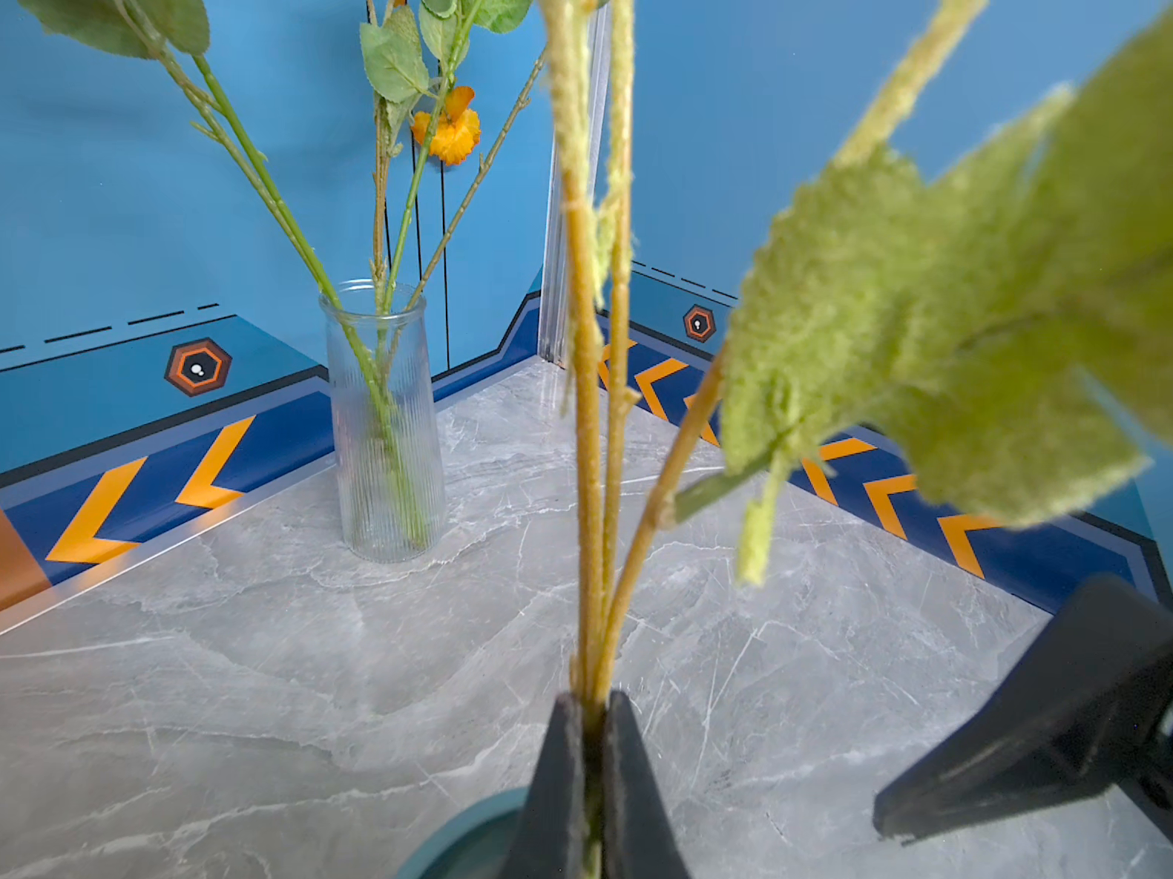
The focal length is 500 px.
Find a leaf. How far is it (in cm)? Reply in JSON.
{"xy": [395, 66], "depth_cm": 30.6}
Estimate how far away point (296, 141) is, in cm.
40.2
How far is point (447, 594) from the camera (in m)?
0.404
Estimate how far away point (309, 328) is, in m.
0.474
